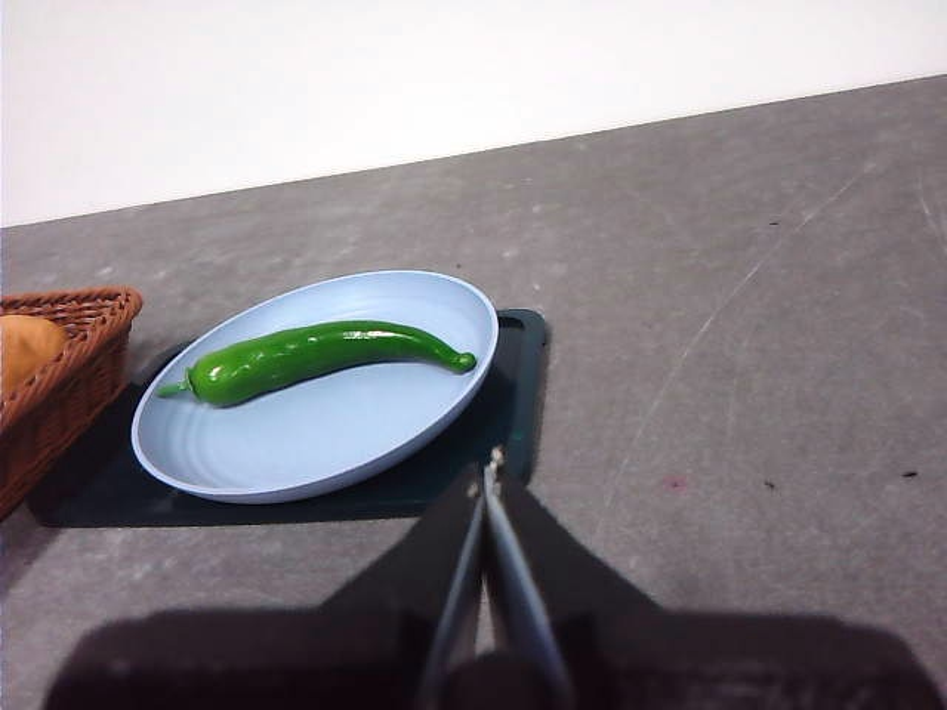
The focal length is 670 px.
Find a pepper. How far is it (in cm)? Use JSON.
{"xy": [304, 357], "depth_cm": 38.6}
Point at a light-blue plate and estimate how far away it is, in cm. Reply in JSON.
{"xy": [324, 437], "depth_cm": 35.2}
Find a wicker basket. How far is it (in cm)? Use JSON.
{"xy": [54, 377], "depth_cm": 34.9}
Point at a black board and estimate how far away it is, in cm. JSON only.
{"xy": [517, 386], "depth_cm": 36.1}
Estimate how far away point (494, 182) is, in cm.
65.1
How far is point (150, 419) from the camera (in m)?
0.359
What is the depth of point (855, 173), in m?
0.505
